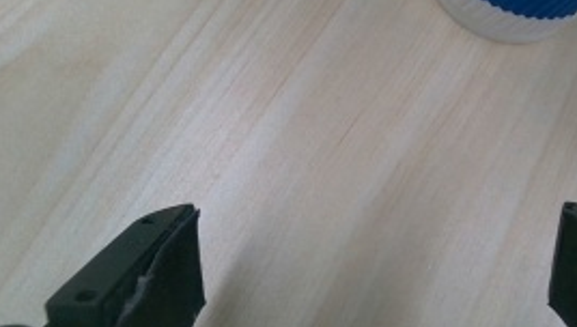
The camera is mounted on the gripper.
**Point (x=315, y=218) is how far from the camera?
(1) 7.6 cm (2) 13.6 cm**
(2) 13.6 cm

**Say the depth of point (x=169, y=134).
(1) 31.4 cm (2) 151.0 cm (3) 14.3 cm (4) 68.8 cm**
(3) 14.3 cm

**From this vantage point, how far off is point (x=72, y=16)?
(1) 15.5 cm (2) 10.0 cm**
(1) 15.5 cm

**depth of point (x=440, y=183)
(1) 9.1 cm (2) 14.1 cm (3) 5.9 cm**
(2) 14.1 cm

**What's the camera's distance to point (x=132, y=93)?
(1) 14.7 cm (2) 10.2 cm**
(1) 14.7 cm

